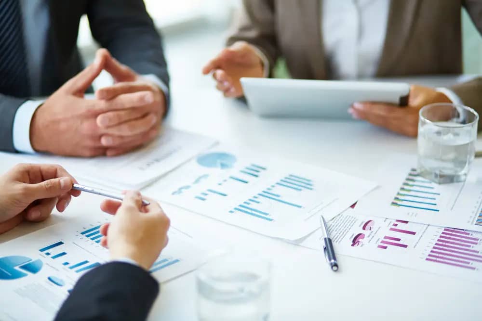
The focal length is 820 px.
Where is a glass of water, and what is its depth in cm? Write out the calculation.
Location: (447, 141)
Edges: (442, 183), (450, 104)
Span in the image = sqrt((450 - 442)^2 + (183 - 104)^2) = 79 px
Actual span ≈ 10.6 cm
Distance = focal length * actual span / span in the image = 820 * 10.6 / 79 = 110.0 cm
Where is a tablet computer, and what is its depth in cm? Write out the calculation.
Location: (317, 96)
Edges: (247, 97), (407, 95)
Span in the image = sqrt((407 - 247)^2 + (97 - 95)^2) = 160 px
Actual span ≈ 23.8 cm
Distance = focal length * actual span / span in the image = 820 * 23.8 / 160 = 122.0 cm
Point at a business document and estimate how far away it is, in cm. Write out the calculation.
Location: (258, 190)
Edges: (142, 190), (372, 188)
Span in the image = sqrt((372 - 142)^2 + (190 - 188)^2) = 230 px
Actual span ≈ 30.1 cm
Distance = focal length * actual span / span in the image = 820 * 30.1 / 230 = 107.3 cm
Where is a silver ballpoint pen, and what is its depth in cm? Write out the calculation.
Location: (102, 192)
Edges: (73, 186), (150, 203)
Span in the image = sqrt((150 - 73)^2 + (203 - 186)^2) = 79 px
Actual span ≈ 9.7 cm
Distance = focal length * actual span / span in the image = 820 * 9.7 / 79 = 100.7 cm
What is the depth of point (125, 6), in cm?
147.8
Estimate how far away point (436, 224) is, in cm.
99.5
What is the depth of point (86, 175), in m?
1.13
